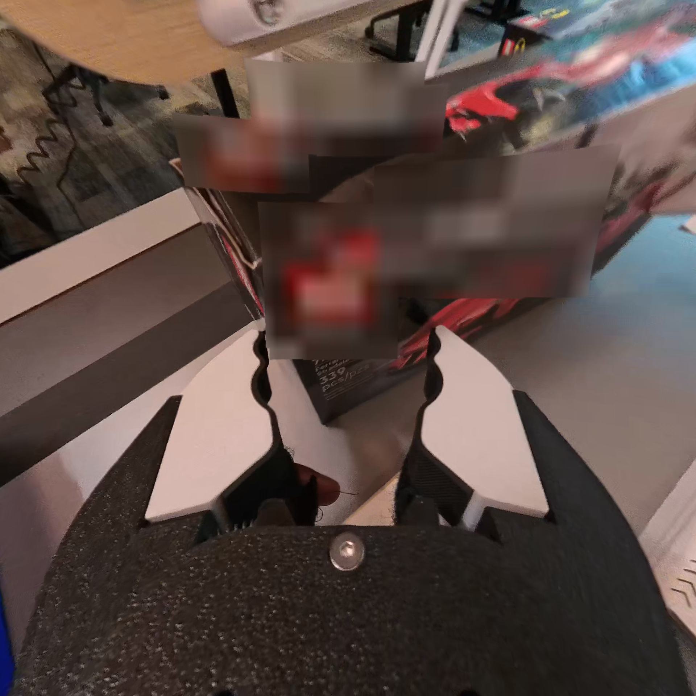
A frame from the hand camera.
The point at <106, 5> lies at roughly 3.4in from the camera.
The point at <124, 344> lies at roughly 8.8in from the camera.
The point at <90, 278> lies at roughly 10.0in from the camera.
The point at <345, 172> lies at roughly 3.5in from the camera.
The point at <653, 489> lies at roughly 6.6in from the camera.
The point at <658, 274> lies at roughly 9.4in from the camera.
